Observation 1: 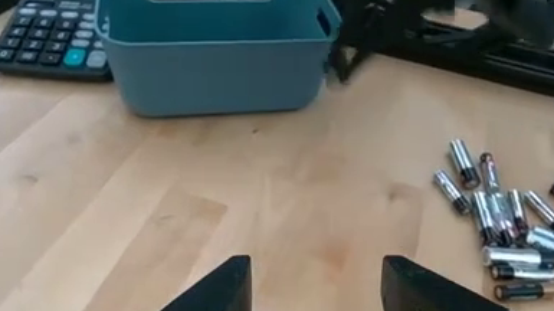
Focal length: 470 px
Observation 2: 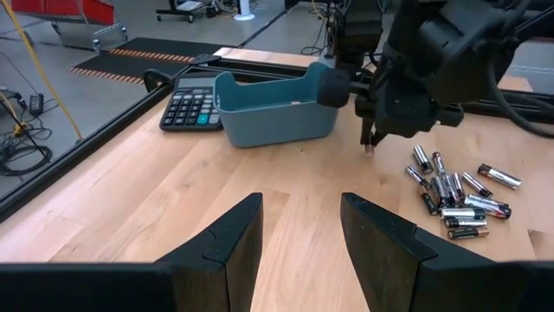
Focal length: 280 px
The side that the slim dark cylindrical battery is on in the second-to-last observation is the right.
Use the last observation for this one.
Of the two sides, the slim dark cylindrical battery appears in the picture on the right.
